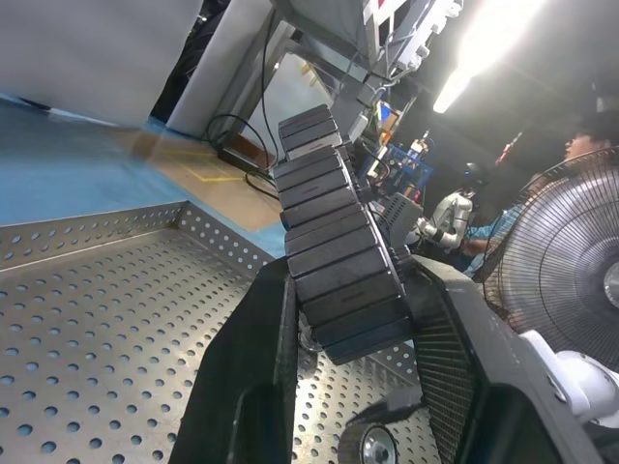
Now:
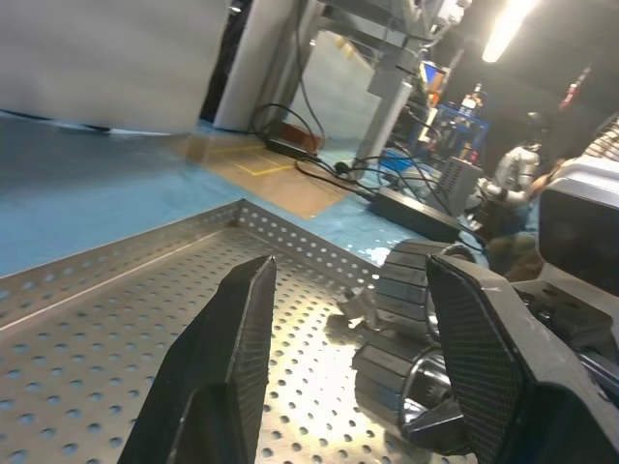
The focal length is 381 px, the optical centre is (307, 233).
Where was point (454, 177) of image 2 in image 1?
[397, 212]
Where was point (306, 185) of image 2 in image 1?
[254, 199]
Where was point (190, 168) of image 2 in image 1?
[134, 163]
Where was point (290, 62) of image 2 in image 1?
[254, 77]
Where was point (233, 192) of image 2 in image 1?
[178, 194]
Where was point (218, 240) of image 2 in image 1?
[154, 239]
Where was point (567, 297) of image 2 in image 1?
hidden
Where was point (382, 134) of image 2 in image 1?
hidden
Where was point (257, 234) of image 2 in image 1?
[198, 239]
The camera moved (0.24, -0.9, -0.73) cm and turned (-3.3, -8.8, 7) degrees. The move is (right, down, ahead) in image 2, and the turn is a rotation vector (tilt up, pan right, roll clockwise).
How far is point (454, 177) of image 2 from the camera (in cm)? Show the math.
Match in image 1: (397, 212)
Lens distortion: small
With the camera's turn undone = (397, 212) rotated by (3.3, 8.8, -7) degrees = (457, 173)
Disparity in y = 173 - 177 = -4 px, too small to triangulate
Depth ≈ 111.1 cm
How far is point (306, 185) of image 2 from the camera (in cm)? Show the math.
Match in image 1: (254, 199)
Lens distortion: small
With the camera's turn undone = (254, 199) rotated by (3.3, 8.8, -7) degrees = (308, 180)
Disparity in y = 180 - 185 = -5 px, too small to triangulate
Depth ≈ 81.0 cm
